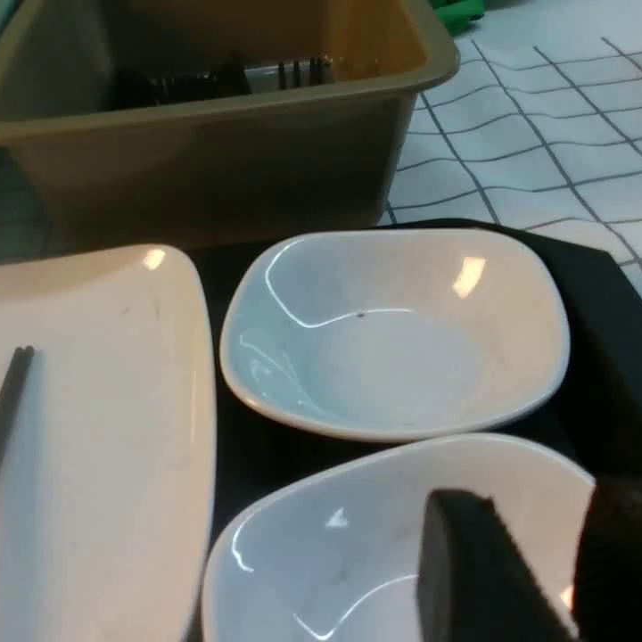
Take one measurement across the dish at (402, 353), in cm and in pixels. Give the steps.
Actual size ≈ 13.4 cm
Opposite edges: (220, 339), (568, 332)
Size in the image = √((568 − 220)² + (339 − 332)²) = 348 px
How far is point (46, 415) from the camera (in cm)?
34.8
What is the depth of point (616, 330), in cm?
31.4
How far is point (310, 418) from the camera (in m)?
0.301
